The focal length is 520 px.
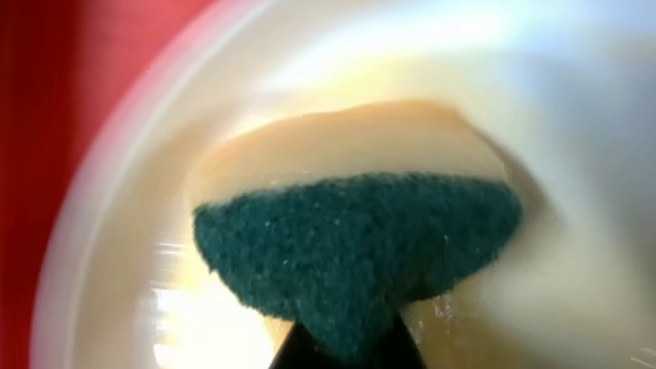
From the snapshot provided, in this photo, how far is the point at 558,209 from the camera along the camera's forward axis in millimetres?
92

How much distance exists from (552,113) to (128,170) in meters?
0.087

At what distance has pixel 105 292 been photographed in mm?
116

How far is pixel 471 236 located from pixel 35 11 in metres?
0.097

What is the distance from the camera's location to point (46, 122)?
4.39 inches

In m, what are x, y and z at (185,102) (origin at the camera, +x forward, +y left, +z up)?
(0.107, 0.029, 0.017)

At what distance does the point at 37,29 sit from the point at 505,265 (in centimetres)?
10.5

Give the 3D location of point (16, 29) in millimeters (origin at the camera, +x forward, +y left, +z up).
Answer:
(106, 63, 32)

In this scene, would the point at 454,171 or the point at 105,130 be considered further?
the point at 105,130

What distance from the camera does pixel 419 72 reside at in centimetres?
9.3

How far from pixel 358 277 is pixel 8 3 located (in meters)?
0.090

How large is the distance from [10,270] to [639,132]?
0.130 meters

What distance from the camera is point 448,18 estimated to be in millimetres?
91

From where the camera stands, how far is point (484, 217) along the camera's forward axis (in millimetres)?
85

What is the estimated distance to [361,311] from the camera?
75 mm

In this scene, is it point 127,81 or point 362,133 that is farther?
point 127,81

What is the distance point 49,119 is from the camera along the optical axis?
0.366ft

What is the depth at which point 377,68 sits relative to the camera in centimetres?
9.6

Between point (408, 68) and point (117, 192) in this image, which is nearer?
point (408, 68)

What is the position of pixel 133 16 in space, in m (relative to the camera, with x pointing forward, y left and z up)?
(0.106, 0.040, 0.035)

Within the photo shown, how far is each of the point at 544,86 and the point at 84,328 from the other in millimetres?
109
